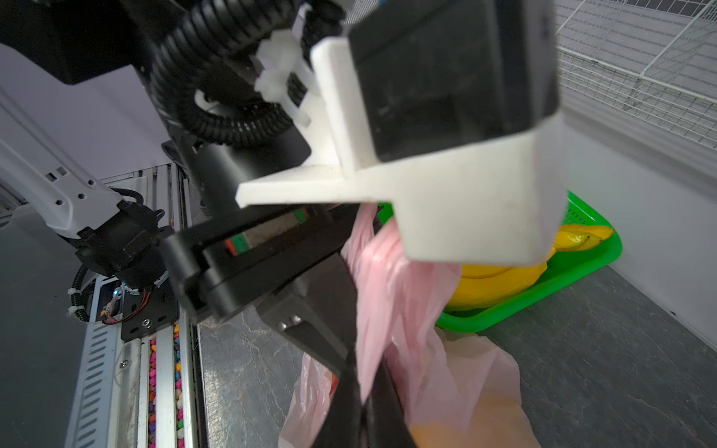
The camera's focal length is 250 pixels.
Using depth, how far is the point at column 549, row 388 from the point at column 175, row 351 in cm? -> ~53.5 cm
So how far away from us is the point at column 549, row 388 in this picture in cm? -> ~35.0 cm
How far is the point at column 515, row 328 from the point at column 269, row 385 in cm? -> ~37.8 cm
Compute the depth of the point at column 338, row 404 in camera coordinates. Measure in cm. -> ~6.1 cm
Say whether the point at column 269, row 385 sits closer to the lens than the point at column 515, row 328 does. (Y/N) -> Y
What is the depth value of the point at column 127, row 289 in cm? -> ~39.6 cm
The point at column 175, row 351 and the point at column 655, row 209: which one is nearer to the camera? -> The point at column 175, row 351
